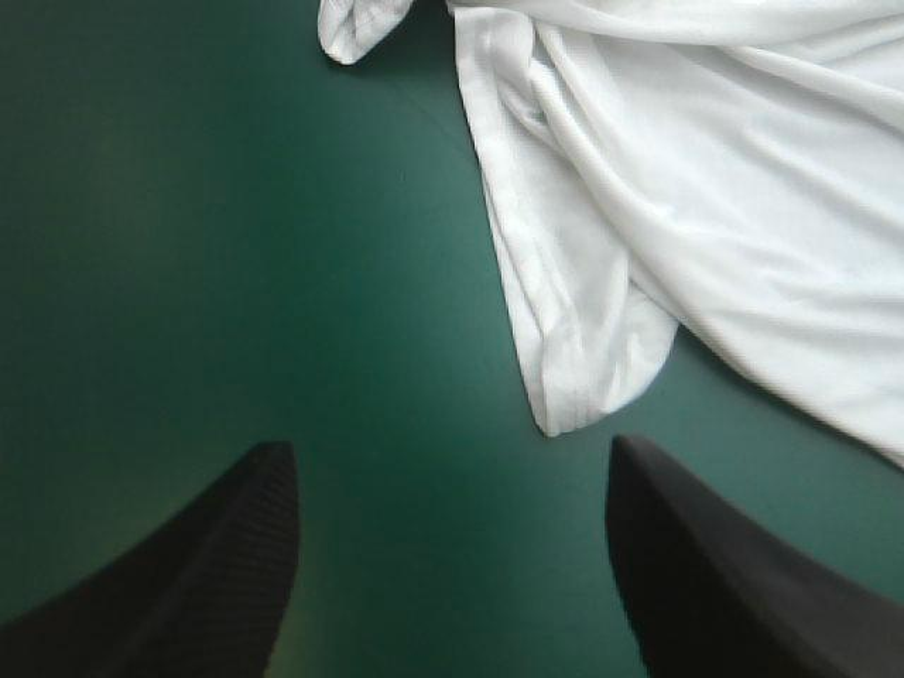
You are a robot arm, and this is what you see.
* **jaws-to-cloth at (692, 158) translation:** 132 millimeters to the right, 12 millimeters up, 275 millimeters forward.
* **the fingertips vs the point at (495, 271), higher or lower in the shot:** Lower.
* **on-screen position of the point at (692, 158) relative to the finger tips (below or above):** Above.
